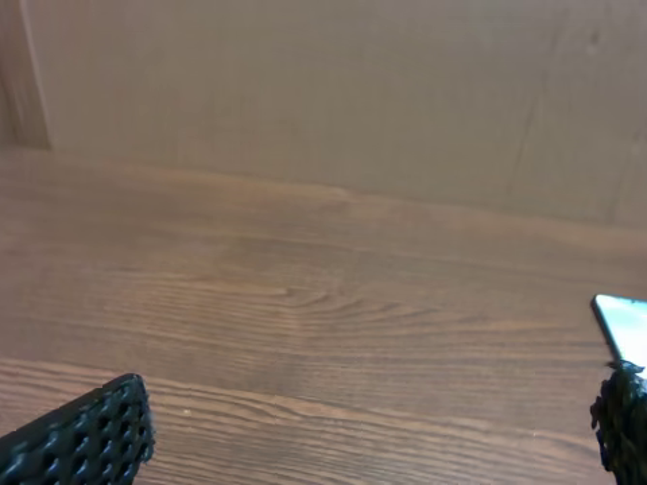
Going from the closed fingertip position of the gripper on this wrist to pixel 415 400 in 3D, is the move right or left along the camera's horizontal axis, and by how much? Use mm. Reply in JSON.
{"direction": "right", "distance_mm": 58}

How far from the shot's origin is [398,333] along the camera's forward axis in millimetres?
366

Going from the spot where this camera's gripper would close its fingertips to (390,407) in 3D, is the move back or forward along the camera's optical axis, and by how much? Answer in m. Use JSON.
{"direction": "forward", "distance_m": 0.204}

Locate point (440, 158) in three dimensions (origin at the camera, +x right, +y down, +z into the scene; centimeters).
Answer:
(15.8, -11.4, 58.2)

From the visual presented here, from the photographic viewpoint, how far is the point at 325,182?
627 millimetres

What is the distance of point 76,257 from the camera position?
444mm

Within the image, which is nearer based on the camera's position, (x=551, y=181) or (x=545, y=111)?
(x=545, y=111)

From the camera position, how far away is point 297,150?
612 millimetres

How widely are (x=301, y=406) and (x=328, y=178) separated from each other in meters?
0.383

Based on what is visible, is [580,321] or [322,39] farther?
[322,39]

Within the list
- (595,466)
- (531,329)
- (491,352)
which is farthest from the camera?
(531,329)

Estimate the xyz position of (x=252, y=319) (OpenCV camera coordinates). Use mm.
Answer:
(-59, 65, 375)

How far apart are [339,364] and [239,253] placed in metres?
0.183

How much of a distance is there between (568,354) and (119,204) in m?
0.511

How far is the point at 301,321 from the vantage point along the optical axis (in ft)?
1.231

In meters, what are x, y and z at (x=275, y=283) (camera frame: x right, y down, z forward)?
(-0.044, 0.039, 0.421)

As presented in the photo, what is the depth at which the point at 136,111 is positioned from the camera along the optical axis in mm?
628

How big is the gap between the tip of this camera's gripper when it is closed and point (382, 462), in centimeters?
19.9

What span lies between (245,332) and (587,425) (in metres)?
0.262

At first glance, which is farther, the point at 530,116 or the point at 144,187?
the point at 144,187

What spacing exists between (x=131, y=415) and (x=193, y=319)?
289mm

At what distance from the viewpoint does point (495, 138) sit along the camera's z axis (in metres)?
0.557

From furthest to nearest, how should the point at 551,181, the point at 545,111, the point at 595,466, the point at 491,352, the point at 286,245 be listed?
1. the point at 551,181
2. the point at 545,111
3. the point at 286,245
4. the point at 491,352
5. the point at 595,466

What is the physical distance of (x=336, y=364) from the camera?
33.3cm

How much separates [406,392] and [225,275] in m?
0.207

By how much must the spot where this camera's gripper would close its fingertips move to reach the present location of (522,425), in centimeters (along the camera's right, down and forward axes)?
(12.9, 9.2, 19.4)

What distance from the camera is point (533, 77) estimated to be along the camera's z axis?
0.516 metres
